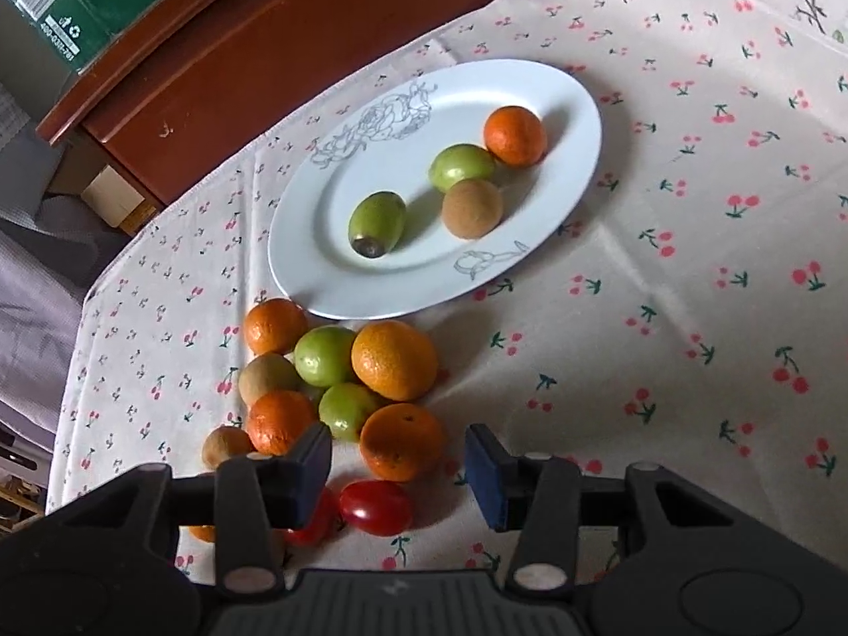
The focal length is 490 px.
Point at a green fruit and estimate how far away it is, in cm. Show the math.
Position in the image: (321, 352)
Edge pixels: (323, 387), (324, 326)
Size in the image = √((324 - 323)² + (387 - 326)²) = 61 px
True size ≈ 2.6 cm
Distance from the camera = focal length × true size / size in the image = 490 × 2.6 / 61 = 20.9 cm
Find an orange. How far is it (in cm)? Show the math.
Position in the image: (395, 358)
Edge pixels: (355, 340), (434, 380)
Size in the image = √((434 - 355)² + (380 - 340)²) = 89 px
True size ≈ 3.5 cm
Distance from the camera = focal length × true size / size in the image = 490 × 3.5 / 89 = 19.3 cm
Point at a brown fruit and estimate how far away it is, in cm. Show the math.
Position in the image: (472, 206)
Edge pixels: (441, 209), (503, 209)
Size in the image = 503 - 441 = 62 px
True size ≈ 2.8 cm
Distance from the camera = focal length × true size / size in the image = 490 × 2.8 / 62 = 22.1 cm
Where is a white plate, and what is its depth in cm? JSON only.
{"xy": [387, 146], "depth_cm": 30.9}
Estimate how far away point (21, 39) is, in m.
0.534
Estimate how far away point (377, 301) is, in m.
0.223
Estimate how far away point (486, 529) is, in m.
0.155
